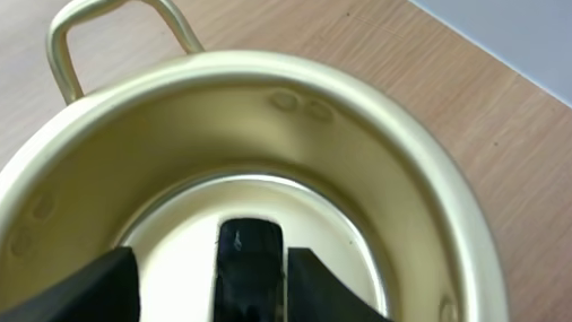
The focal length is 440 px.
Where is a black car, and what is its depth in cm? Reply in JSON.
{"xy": [248, 312], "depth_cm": 11.1}
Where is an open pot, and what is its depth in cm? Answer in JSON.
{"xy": [395, 164], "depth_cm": 13.4}
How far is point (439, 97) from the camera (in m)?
0.228
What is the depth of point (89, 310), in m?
0.087
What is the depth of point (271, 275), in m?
0.115
